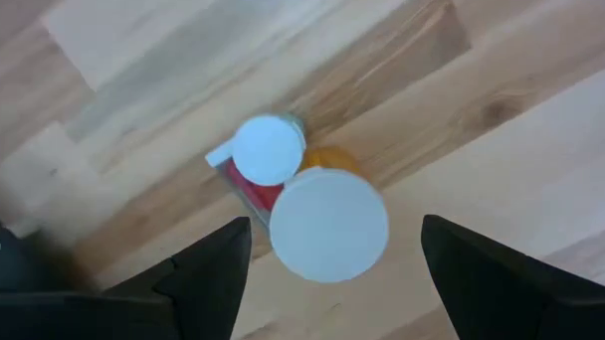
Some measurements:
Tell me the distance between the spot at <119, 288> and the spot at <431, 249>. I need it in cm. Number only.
8.3

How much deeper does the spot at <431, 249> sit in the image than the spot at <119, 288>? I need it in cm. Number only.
3.8

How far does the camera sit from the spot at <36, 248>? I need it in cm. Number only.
20.8

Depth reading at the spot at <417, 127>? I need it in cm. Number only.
17.6

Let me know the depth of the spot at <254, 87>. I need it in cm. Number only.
17.5

